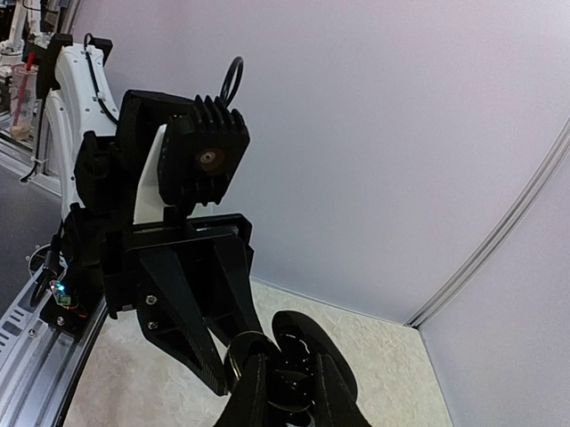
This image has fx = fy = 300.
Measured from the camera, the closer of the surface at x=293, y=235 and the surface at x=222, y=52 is the surface at x=222, y=52.
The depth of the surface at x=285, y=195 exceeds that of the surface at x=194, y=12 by 17cm.
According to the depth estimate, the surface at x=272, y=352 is 11cm from the camera.
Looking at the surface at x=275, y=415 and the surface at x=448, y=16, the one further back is the surface at x=448, y=16.
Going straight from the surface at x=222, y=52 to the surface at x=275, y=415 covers 49cm.
